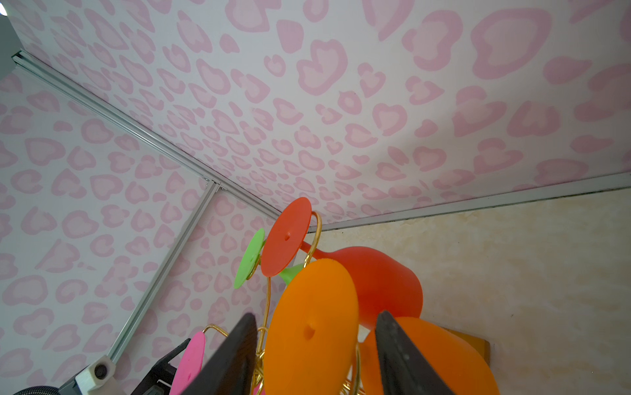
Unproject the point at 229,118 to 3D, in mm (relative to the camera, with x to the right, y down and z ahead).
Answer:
(-203, -182, 532)

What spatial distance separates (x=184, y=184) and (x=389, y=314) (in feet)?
2.733

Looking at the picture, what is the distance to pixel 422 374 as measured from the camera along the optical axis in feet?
0.199

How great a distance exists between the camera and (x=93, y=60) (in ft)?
1.738

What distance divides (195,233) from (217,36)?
59.1 cm

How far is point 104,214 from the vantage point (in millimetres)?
639

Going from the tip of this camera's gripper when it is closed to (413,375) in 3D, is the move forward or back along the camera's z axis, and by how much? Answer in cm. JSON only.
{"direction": "back", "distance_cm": 3.4}

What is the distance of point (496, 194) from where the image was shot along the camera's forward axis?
0.425 metres

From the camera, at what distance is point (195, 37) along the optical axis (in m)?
0.387

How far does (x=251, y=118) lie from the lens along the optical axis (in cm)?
50.5

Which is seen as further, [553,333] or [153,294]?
[153,294]

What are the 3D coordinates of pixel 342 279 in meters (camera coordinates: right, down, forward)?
(0.016, 0.041, 0.121)

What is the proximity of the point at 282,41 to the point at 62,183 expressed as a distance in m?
0.715

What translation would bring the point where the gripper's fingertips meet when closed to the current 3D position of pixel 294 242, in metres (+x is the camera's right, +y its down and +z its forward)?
(-0.015, -0.015, 0.094)

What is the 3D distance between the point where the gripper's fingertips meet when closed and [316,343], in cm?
2.4

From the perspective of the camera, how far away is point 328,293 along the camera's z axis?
4.89 inches

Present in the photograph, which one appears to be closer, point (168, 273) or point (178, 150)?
point (168, 273)

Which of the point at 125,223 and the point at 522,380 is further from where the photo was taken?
the point at 125,223

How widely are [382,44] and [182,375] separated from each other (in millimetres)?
438

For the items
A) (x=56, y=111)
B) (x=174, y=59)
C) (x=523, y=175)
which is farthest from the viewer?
(x=56, y=111)

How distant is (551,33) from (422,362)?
13.21 inches

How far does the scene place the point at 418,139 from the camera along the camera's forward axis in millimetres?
390

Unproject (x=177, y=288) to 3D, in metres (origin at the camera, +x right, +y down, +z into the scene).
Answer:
(-0.437, 0.271, 0.711)

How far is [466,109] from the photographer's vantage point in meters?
0.318

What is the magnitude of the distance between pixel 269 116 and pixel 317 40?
198 mm

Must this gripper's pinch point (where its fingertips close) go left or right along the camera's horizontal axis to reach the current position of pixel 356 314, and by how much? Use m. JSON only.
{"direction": "right", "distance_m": 0.021}

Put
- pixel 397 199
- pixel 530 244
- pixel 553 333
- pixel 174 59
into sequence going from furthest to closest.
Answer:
1. pixel 397 199
2. pixel 174 59
3. pixel 530 244
4. pixel 553 333
